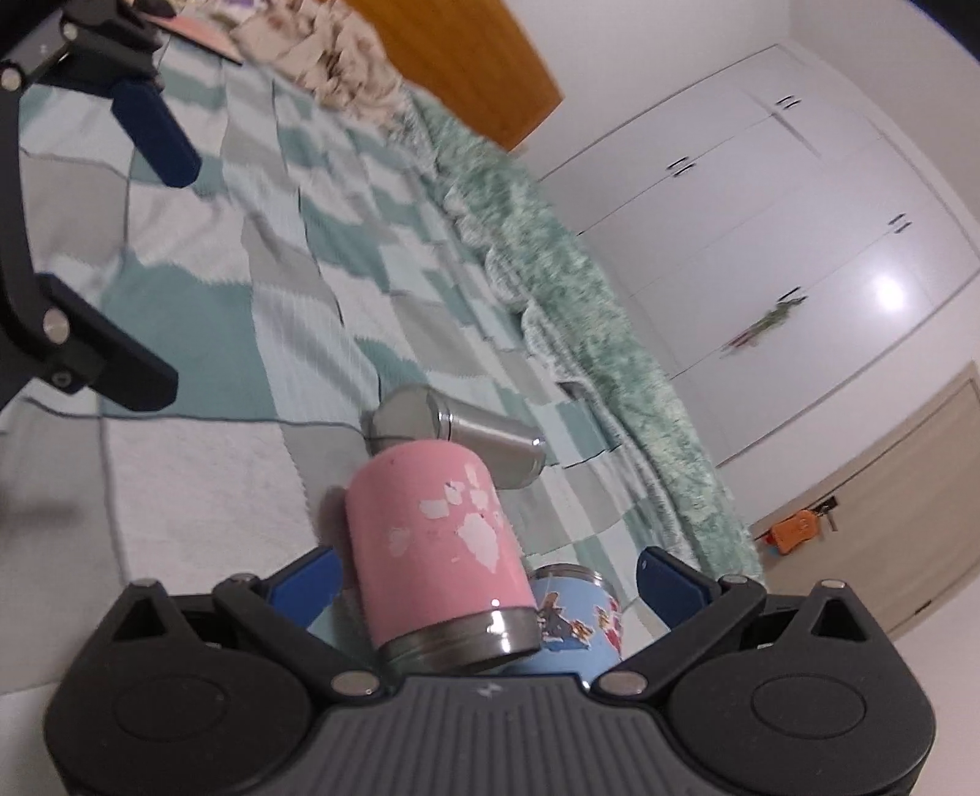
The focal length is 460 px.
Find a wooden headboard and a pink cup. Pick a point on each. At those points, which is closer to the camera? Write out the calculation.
Wooden headboard: at (467, 51), depth ≈ 121.1 cm
Pink cup: at (447, 598), depth ≈ 18.1 cm
Comparison: 18.1 < 121.1
Closer: pink cup
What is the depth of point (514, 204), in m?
1.04
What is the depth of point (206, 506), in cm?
17.1
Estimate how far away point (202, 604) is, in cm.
7.7
